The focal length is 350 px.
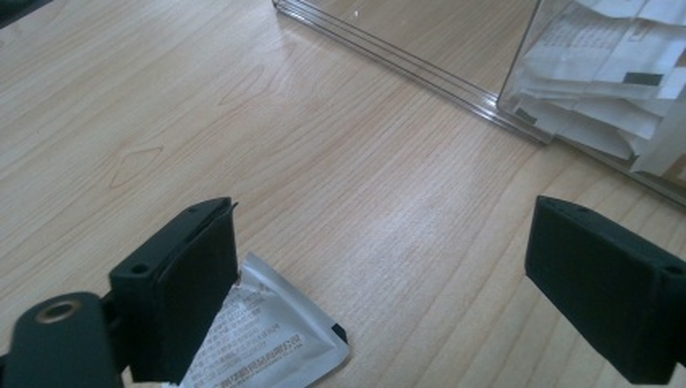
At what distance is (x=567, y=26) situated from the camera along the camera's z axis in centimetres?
14.0

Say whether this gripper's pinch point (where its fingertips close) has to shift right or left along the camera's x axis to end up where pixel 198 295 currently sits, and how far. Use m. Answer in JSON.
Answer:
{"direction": "left", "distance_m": 0.041}

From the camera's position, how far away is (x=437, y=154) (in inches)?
6.54

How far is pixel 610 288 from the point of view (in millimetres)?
70

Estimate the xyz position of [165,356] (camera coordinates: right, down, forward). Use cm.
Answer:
(-3.3, 3.0, 6.4)

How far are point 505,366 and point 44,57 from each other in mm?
311

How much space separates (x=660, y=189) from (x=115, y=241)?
0.765 ft

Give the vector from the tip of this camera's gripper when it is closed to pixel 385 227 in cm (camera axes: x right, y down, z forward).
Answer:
(0.9, 0.7, 3.7)

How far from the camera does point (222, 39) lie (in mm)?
221

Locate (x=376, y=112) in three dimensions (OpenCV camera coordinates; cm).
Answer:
(1.7, -4.2, 18.2)

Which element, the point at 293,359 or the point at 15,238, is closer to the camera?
the point at 293,359

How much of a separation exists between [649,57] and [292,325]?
157mm

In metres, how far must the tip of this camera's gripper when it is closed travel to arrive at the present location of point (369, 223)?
0.038

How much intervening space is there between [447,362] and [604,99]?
114 mm

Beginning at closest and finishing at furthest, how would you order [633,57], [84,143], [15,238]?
1. [633,57]
2. [15,238]
3. [84,143]

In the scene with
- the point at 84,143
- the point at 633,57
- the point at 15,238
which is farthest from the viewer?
the point at 84,143

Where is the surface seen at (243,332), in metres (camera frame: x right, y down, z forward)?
(-0.038, 0.052, 0.133)

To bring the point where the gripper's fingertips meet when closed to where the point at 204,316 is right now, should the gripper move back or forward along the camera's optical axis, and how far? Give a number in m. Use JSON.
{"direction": "back", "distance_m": 0.034}

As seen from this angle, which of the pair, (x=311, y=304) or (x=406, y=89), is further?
(x=406, y=89)

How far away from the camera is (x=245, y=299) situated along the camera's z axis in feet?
0.451

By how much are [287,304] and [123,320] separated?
8.0 centimetres

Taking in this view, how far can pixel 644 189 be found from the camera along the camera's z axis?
149 millimetres

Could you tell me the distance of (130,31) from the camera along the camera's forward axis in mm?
233

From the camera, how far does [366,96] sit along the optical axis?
187mm

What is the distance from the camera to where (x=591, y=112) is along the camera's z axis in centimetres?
13.7

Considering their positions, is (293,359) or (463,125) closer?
(293,359)

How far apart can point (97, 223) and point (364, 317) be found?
0.131 m
